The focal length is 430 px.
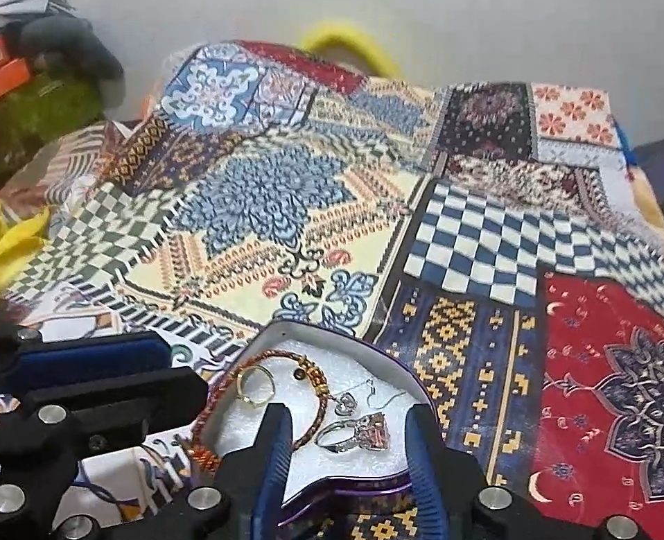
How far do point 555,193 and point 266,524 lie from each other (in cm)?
43.3

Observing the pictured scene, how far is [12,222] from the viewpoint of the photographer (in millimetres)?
630

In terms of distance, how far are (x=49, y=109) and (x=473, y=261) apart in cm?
142.5

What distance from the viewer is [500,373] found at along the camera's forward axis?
17.3 cm

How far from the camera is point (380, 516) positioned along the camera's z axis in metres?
0.135

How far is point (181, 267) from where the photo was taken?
0.254 metres

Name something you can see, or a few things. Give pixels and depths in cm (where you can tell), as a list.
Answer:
- gold ring (256, 386)
- small silver earring (350, 402): 15.5 cm
- heart-shaped box (385, 364): 16.4 cm
- red-and-gold beaded bracelet (312, 416)

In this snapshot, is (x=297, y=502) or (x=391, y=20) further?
(x=391, y=20)

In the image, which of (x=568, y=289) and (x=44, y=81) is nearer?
(x=568, y=289)

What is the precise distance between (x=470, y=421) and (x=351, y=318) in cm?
7.7

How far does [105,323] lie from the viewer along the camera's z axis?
21.9cm

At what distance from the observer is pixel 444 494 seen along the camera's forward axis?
74mm

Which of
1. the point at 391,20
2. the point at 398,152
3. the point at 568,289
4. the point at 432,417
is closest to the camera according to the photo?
the point at 432,417

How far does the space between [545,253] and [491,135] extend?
0.977 feet

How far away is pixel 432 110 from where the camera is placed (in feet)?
1.840

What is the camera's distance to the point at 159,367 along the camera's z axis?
0.414ft

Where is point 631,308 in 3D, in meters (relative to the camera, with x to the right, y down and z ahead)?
(0.169, 0.018, 0.198)

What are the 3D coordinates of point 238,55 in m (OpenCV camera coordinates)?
(-0.126, -0.293, 0.521)
